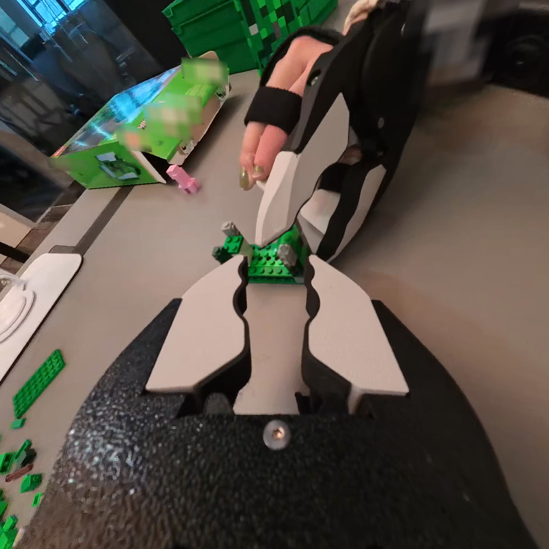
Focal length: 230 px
Input: is the build at (267, 264) closer than 0.1 m to the camera
Return a boolean.
Output: false
Input: Compute the depth of the long green plate at (38, 383) in camera coordinates. A rough figure will do.
Output: Its depth is about 0.25 m.
Input: How far would I have to move to get from the build at (267, 264) to the grey table at (445, 267) in a straight line? A rough figure will do.
Output: Roughly 0.13 m in a straight line.
Input: Is it the case that the spot at pixel (545, 520) lies farther from the camera than the grey table at (445, 267)? Return a boolean.
Output: false
